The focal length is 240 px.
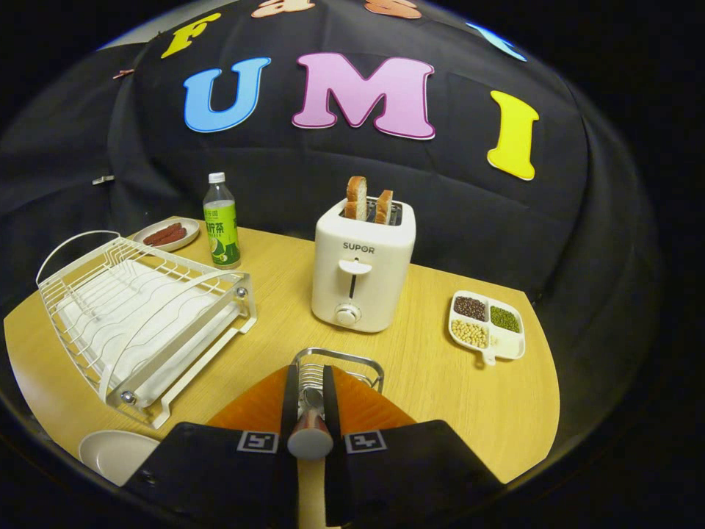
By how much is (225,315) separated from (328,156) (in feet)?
1.562

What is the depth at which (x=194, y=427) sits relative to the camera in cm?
5.1

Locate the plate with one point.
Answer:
(113, 454)

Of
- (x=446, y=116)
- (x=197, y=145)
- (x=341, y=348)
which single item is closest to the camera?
(x=341, y=348)

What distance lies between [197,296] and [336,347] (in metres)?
0.238

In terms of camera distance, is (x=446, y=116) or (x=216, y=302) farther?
(x=446, y=116)

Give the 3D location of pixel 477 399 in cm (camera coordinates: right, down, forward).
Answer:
(17.4, 19.4, 23.4)

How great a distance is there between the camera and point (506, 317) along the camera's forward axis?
1.230 feet

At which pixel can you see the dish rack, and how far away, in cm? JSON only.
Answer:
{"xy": [142, 316], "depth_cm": 25.7}

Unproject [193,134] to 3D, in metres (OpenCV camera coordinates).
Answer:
(-0.466, -0.482, 0.518)

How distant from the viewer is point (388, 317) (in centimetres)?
31.7

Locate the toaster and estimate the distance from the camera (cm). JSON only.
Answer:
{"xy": [362, 268], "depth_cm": 25.8}

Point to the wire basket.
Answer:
(311, 375)

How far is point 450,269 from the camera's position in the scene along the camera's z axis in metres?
0.659

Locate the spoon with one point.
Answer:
(310, 433)

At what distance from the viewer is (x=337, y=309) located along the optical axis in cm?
30.3

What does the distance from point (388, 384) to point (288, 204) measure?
1.801ft

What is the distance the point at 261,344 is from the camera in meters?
0.282

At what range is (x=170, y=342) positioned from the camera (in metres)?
0.173

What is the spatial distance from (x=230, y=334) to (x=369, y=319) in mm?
187

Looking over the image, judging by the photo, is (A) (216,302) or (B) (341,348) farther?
(B) (341,348)

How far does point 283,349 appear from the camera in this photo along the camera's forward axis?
0.281 m
